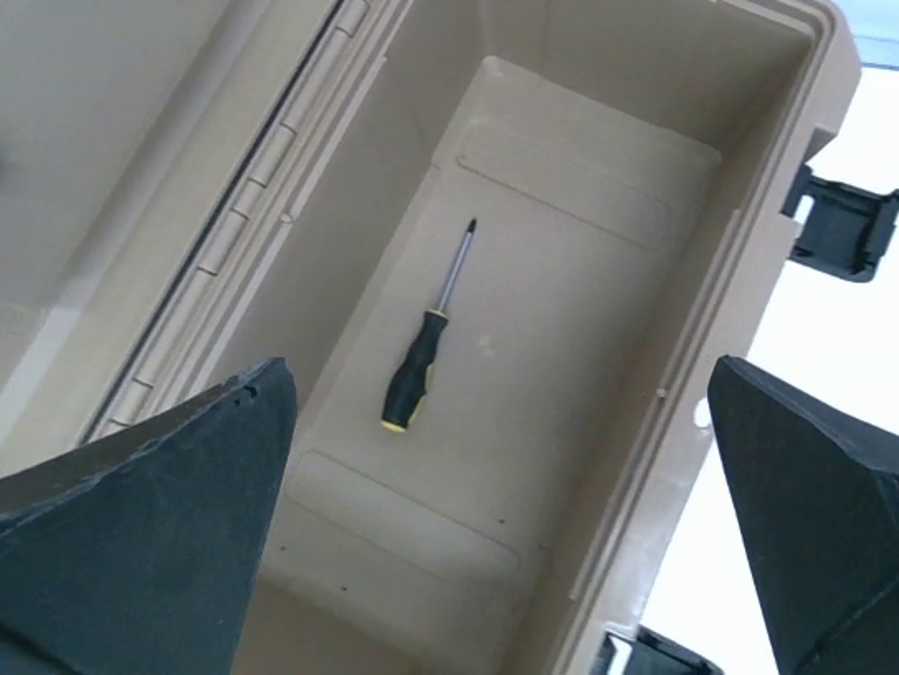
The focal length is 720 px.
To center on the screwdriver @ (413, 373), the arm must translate left.
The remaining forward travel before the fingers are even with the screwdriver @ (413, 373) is 17.9 centimeters.
